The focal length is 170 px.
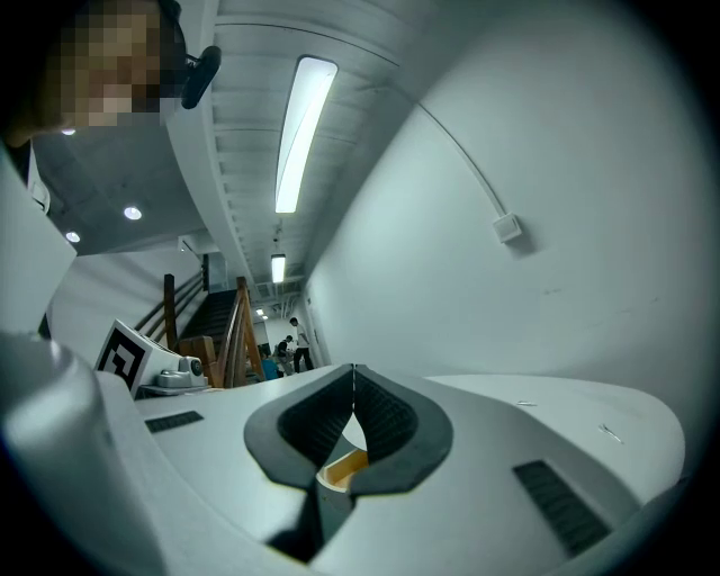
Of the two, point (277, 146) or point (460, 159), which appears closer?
point (460, 159)

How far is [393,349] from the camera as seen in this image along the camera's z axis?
49.53 inches

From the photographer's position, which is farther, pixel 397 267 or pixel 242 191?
pixel 242 191

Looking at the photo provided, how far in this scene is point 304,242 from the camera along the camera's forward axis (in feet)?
8.348

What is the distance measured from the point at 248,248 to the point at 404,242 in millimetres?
2201

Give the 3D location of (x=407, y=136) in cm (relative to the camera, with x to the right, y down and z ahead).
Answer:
(27.6, -85.2, 78.0)

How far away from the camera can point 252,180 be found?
1.217m

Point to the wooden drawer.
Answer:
(343, 467)

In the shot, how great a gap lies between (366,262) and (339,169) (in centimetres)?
94.5

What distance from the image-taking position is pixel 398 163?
2.935 ft

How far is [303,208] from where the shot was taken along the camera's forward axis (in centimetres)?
180.9

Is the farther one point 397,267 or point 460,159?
point 397,267

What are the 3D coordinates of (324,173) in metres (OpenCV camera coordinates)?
(-0.333, -1.049, 1.430)

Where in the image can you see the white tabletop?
[563, 408]

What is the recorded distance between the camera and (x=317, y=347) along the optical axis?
11.215 feet

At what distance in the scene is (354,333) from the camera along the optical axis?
1.788 meters

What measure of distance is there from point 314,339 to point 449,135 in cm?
379.6

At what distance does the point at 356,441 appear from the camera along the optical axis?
20.18 inches

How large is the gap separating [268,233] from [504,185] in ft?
7.710
